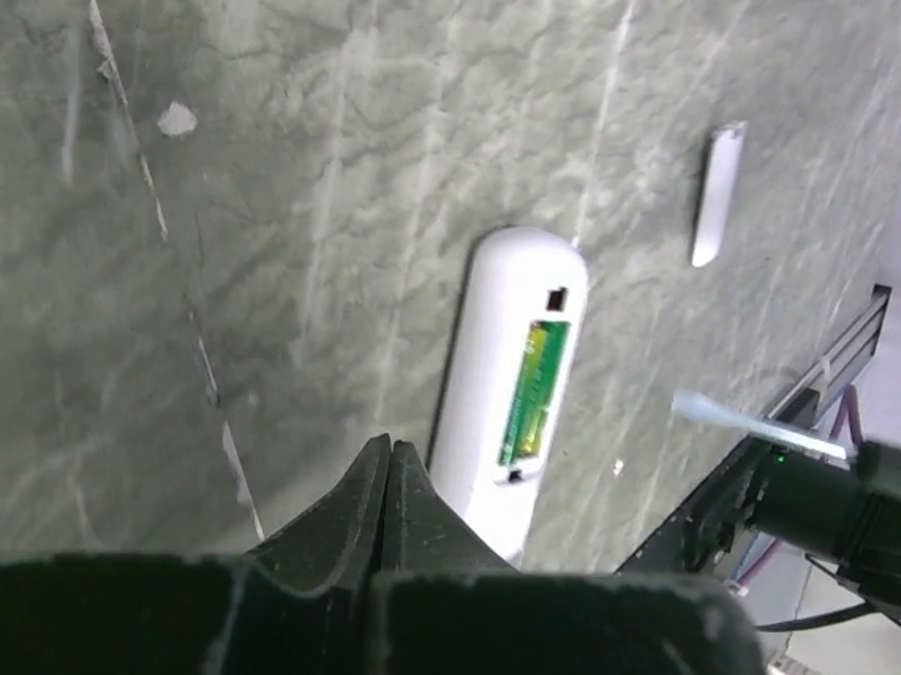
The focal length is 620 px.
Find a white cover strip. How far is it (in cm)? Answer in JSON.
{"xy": [720, 193], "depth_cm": 26.8}
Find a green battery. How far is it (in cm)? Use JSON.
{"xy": [531, 381], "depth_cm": 18.6}
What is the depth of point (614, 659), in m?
0.031
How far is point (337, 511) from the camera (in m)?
0.097
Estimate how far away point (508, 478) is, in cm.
19.4
